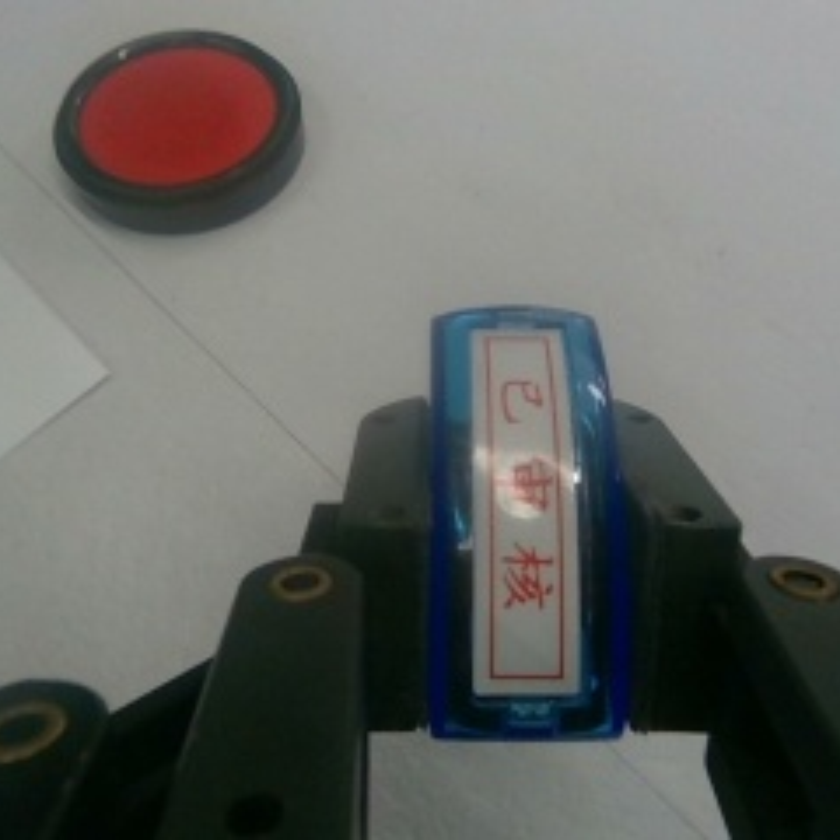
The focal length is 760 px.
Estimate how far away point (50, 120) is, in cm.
22.9
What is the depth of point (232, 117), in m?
0.213
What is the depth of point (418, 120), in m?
0.230
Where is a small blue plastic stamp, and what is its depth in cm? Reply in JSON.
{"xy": [526, 631], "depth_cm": 8.0}
